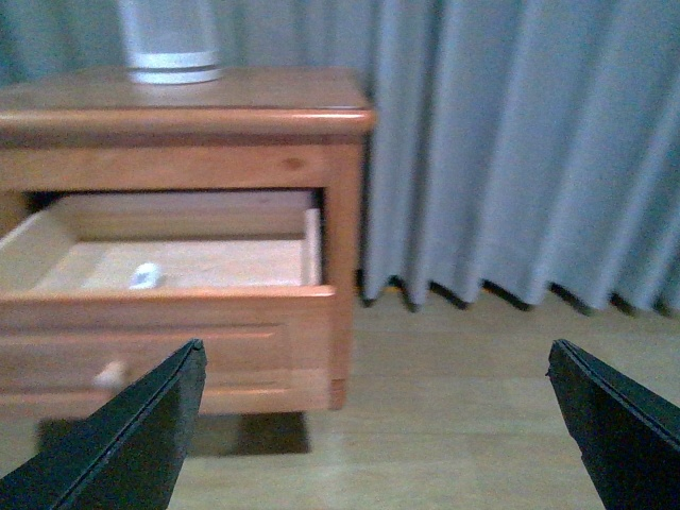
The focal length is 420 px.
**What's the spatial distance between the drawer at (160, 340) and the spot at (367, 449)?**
It comes to 42.6 cm.

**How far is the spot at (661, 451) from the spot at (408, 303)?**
About 95.0 cm.

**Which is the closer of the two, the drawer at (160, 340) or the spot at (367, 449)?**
The nearer one is the drawer at (160, 340).

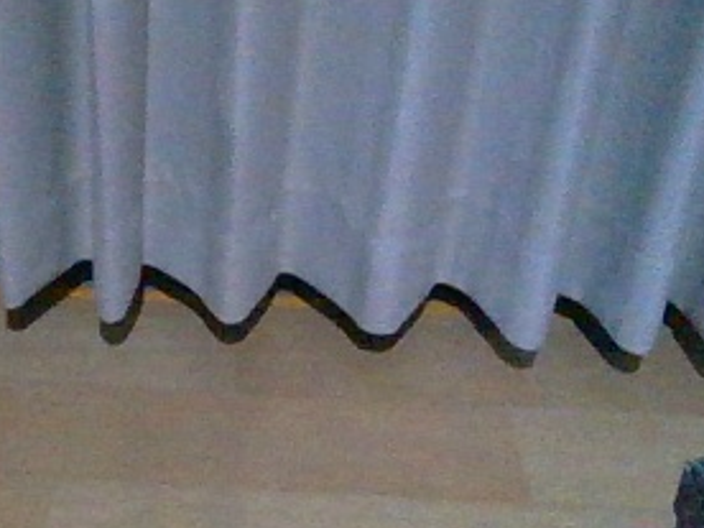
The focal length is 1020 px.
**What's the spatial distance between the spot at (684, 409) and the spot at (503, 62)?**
It comes to 39.5 cm.

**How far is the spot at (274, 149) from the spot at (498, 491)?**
About 36.0 cm.

